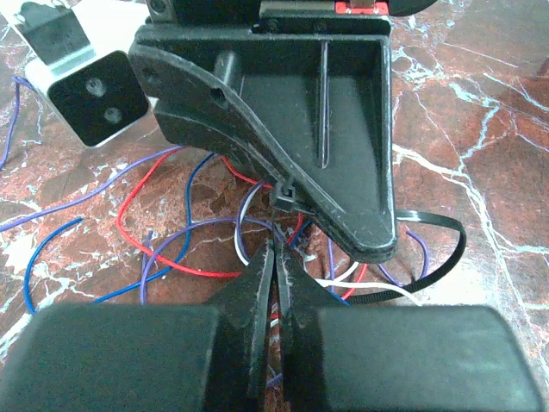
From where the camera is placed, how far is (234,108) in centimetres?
12.4

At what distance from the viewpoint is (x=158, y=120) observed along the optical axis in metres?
0.157

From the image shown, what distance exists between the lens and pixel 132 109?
18.3cm

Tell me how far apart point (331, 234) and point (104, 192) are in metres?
0.144

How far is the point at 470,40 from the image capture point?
27.1 centimetres

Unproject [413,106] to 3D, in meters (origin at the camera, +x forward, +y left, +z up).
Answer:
(0.229, -0.095, 0.068)

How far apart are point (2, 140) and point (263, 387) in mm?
250

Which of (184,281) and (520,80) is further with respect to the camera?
(520,80)

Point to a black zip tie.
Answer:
[453,259]

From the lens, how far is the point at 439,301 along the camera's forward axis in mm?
156

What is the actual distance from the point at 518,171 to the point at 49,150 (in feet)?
0.950

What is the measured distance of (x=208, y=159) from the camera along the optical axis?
0.680 feet

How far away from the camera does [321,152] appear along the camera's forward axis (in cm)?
11.8

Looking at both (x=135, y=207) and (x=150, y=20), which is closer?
(x=150, y=20)

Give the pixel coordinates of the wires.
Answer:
(184, 227)

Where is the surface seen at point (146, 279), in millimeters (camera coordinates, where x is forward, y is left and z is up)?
(165, 63, -36)

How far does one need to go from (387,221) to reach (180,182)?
13.0 cm

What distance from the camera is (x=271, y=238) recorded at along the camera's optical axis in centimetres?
17.6
